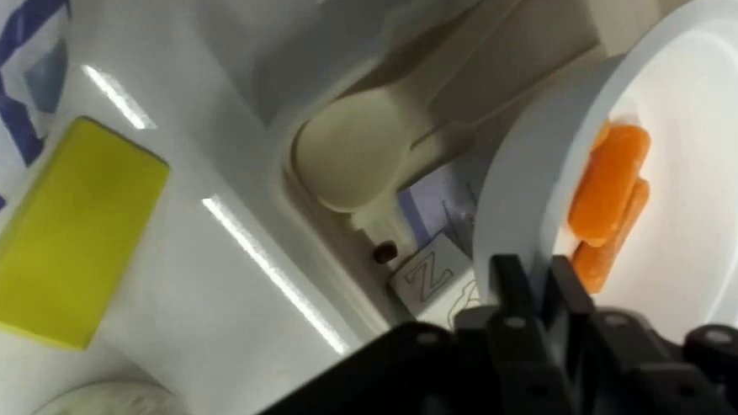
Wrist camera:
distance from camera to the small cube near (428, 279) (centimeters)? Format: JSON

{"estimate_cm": 24.2}

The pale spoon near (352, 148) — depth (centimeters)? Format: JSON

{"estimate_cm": 21.6}

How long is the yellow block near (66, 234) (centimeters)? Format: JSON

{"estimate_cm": 6.1}

